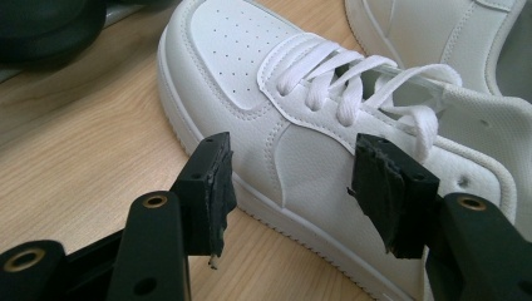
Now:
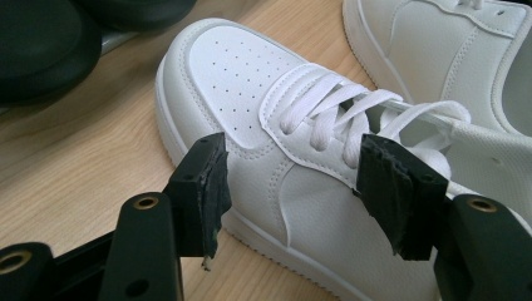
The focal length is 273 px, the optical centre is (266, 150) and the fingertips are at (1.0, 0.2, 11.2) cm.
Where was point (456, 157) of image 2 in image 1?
[447, 119]
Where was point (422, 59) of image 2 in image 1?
[420, 38]
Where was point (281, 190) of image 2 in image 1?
[277, 149]
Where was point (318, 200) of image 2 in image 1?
[312, 159]
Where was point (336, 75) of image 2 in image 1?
[332, 43]
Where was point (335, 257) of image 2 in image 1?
[331, 219]
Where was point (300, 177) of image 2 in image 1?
[295, 136]
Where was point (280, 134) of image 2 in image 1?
[277, 96]
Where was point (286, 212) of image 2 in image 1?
[281, 171]
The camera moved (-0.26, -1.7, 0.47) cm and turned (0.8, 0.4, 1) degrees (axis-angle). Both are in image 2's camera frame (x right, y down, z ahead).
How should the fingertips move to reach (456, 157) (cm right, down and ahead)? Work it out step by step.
Same point in image 1: (447, 119)
Lens distortion: small
Without the rotation = (447, 119) rotated by (-0.8, -0.4, -1) degrees = (443, 120)
Shift in y = 120 - 157 = -37 px
Pixels from centre = 120 - 150 = -30 px
Depth = (focal length * move down - pixels from centre * move ahead) / shift = (273 * (-1.7) - (-30) * 0.47) / (-37) = (-464.1 - (-14.1)) / (-37) = -450 / (-37) = 12.2 cm
Right of the camera = (x - centre x) * depth / focal length = (456 - 266) * 12.2 / 273 = 8.5 cm
Down from the camera = (y - centre y) * depth / focal length = (157 - 150) * 12.2 / 273 = 0.3 cm
Offset = (right, down, depth) - fingertips = (8.5, 0.3, 12.2) - (1.0, 0.2, 11.2) = (7.5, 0.1, 1.0) cm
Is that point where the fingertips would close? no
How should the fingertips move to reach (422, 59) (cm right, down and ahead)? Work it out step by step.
Same point in image 1: (420, 38)
Lens distortion: small
Without the rotation = (420, 38) rotated by (-0.8, -0.4, -1) degrees = (415, 40)
Shift in y = 40 - 59 = -19 px
Pixels from centre = 40 - 150 = -110 px
Depth = (focal length * move down - pixels from centre * move ahead) / shift = (273 * (-1.7) - (-110) * 0.47) / (-19) = (-464.1 - (-51.7)) / (-19) = -412.4 / (-19) = 21.7 cm
Right of the camera = (x - centre x) * depth / focal length = (422 - 266) * 21.7 / 273 = 12.4 cm
Down from the camera = (y - centre y) * depth / focal length = (59 - 150) * 21.7 / 273 = -7.2 cm
Offset = (right, down, depth) - fingertips = (12.4, -7.2, 21.7) - (1.0, 0.2, 11.2) = (11.4, -7.4, 10.5) cm
Is that point where the fingertips would close? no
